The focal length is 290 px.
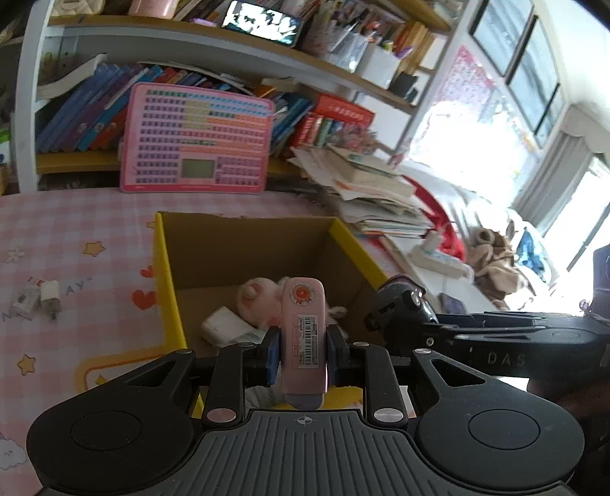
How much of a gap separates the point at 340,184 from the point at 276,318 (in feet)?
1.27

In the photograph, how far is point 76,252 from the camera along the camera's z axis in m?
0.31

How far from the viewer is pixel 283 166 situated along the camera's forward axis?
2.280 feet

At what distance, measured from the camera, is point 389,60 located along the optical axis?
1.784 feet

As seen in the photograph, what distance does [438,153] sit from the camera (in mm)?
1352

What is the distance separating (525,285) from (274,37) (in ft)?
6.53

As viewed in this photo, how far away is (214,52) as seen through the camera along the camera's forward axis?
54.0 cm

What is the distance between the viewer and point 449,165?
147.4cm

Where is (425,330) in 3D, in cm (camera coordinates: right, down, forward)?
(7.7, 4.4, 16.9)

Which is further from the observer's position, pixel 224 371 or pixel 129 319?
pixel 129 319

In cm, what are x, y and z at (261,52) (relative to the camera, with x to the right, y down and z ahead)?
(-10.3, -48.3, 51.5)

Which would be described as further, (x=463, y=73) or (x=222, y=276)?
(x=463, y=73)

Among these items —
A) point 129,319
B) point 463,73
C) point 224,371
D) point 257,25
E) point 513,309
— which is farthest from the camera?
point 513,309

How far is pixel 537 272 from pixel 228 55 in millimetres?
3054

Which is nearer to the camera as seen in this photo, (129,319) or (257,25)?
(129,319)

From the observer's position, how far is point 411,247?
665 mm

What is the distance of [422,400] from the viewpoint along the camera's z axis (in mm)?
74

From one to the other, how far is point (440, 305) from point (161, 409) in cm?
56.2

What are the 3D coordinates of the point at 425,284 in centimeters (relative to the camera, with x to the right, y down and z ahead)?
(25.2, 4.6, 56.4)

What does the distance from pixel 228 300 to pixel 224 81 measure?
461 millimetres

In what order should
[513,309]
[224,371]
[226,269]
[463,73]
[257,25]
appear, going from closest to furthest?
[224,371], [226,269], [257,25], [463,73], [513,309]

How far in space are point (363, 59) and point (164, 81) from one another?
0.44 m

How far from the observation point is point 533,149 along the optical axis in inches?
79.08
